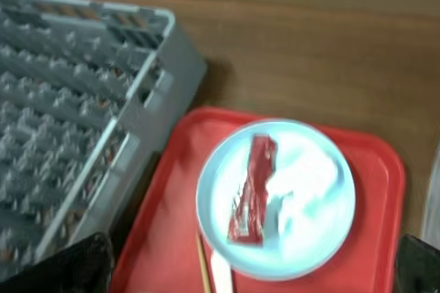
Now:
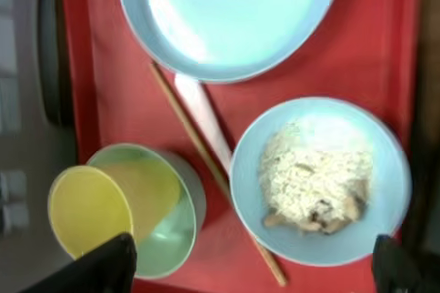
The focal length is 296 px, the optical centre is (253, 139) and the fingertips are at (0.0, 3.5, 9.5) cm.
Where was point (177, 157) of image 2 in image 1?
out of view
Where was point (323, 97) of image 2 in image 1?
out of view
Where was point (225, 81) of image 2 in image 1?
[250, 274]
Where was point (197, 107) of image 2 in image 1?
[221, 285]
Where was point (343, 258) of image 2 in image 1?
out of view
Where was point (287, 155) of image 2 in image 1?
out of view
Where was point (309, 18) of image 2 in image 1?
[321, 253]
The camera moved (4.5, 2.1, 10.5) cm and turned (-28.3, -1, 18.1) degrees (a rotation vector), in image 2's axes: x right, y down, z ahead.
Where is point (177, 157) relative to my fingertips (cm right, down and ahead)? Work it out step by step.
In image 1: out of view, so can't triangulate
Estimated depth: about 27.0 cm
Right of the camera = (x - centre x) * depth / focal length = (177 - 253) * 27.0 / 296 = -6.9 cm
Down from the camera = (y - centre y) * depth / focal length = (157 - 139) * 27.0 / 296 = 1.6 cm
From the fingertips = (right, down, depth) - fingertips = (-6.9, 1.6, 27.0) - (0.0, 3.5, 9.5) = (-6.9, -1.9, 17.5) cm
Between the fingers? no
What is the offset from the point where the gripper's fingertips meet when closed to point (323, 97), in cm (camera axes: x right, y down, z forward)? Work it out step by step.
In image 1: out of view, so can't triangulate
Estimated depth: about 22.0 cm
Right of the camera = (x - centre x) * depth / focal length = (323 - 253) * 22.0 / 296 = 5.2 cm
Down from the camera = (y - centre y) * depth / focal length = (97 - 139) * 22.0 / 296 = -3.1 cm
From the fingertips = (right, down, depth) - fingertips = (5.2, -3.1, 22.0) - (0.0, 3.5, 9.5) = (5.2, -6.6, 12.5) cm
Between the fingers? no
